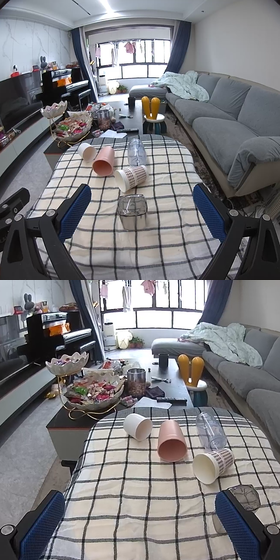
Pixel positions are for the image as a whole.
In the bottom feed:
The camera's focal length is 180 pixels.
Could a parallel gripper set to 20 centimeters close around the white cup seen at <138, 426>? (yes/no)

yes

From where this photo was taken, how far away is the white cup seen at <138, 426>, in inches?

That's 19.7 inches.

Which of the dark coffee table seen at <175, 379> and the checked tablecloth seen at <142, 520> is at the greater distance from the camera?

My answer is the dark coffee table.

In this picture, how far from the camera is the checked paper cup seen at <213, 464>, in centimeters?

Somewhere near 36.9 centimeters.

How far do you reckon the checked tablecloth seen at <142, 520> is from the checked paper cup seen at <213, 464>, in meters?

I'd say 0.190 meters.

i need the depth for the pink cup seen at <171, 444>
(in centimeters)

I'd say 47.2 centimeters.

